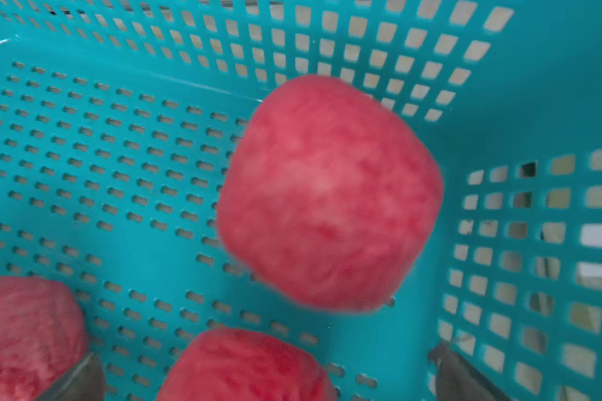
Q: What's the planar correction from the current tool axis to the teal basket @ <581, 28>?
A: Right 92 mm, then up 76 mm
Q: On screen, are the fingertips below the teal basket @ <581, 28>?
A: Yes
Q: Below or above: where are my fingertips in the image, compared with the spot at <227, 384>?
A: Above
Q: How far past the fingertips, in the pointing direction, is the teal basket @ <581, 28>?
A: 47 mm
